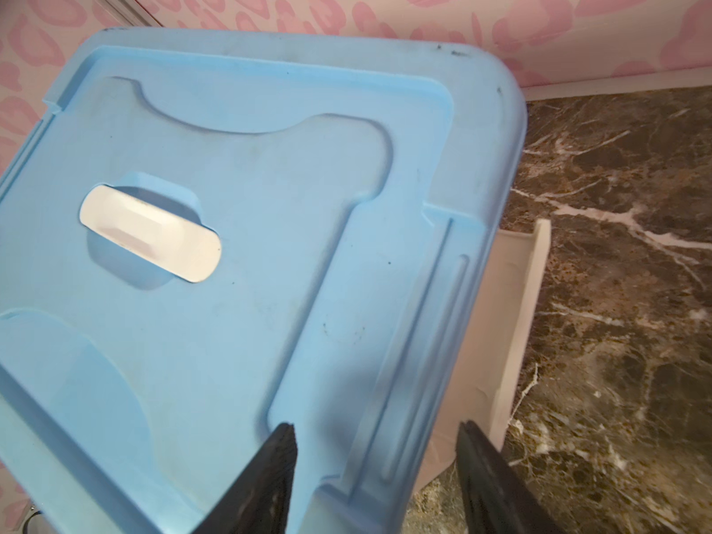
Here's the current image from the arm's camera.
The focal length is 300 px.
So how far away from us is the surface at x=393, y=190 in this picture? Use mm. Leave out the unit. 121
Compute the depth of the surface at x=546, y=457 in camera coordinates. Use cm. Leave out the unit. 20.7
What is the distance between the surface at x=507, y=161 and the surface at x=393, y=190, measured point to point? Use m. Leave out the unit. 0.043
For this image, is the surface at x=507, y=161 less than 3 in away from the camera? No.
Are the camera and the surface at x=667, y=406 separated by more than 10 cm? Yes.
